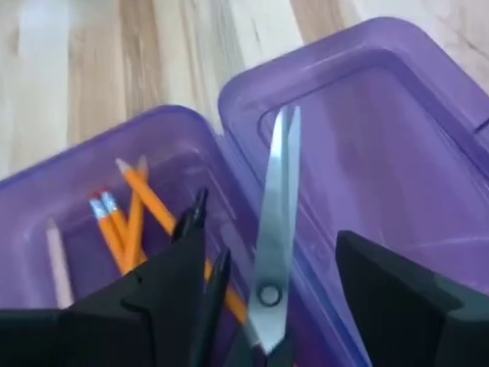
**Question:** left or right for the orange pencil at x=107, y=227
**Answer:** left

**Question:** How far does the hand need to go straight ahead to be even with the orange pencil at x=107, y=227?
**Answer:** 7.3 centimeters

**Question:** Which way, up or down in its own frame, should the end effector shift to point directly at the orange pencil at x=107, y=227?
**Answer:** down

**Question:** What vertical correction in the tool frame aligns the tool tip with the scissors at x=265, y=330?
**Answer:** down 4.9 centimeters

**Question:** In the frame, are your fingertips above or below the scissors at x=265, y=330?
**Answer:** above

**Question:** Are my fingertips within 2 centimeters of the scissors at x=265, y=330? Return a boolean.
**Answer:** false

